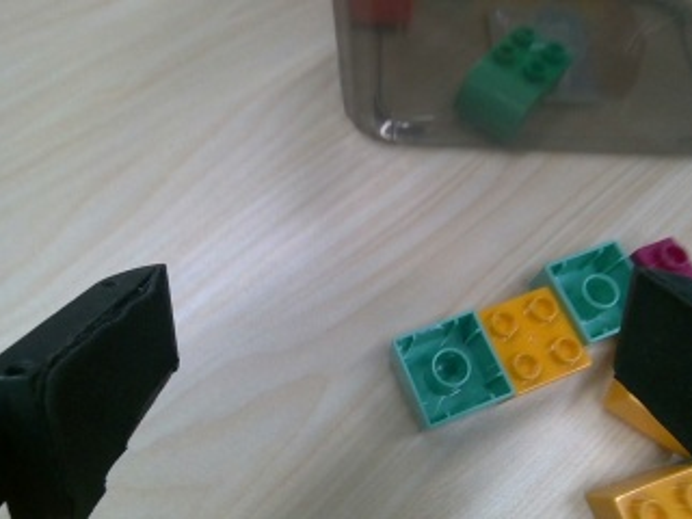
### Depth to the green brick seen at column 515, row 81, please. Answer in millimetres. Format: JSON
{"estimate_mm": 211}

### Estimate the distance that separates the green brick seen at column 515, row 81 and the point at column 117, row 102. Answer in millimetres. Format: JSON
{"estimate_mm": 194}

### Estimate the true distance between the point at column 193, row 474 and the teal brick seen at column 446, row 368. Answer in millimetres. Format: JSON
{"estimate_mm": 96}

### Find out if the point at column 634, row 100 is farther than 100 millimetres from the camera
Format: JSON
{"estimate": true}

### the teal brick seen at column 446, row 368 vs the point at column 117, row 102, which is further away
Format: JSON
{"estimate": "point at column 117, row 102"}

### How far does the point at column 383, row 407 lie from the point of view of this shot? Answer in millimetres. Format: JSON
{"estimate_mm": 174}

